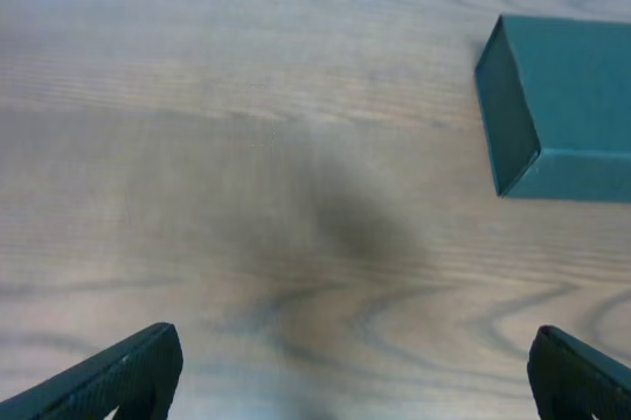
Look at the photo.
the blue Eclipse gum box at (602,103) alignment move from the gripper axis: Right 22.8 centimetres, up 0.9 centimetres
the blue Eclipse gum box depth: 34.4 centimetres
